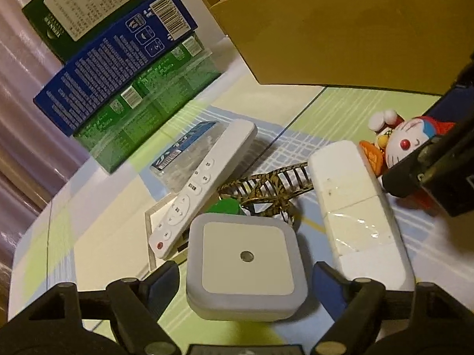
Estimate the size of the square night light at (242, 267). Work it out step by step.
Physical size: about 6.0 cm
Edges: (186, 266), (304, 269)
Size in the image = sqrt((304 - 186)^2 + (269 - 266)^2) = 118 px
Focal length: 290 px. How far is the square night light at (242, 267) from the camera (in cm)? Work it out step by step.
Distance from the camera = focal length * physical size / size in the image = 290 * 6.0 / 118 = 14.7 cm
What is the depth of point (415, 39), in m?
0.176
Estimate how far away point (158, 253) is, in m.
0.246
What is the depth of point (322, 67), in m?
0.278
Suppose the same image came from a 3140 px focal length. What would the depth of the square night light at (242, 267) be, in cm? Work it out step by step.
Distance from the camera = focal length * physical size / size in the image = 3140 * 6.0 / 118 = 159.7 cm
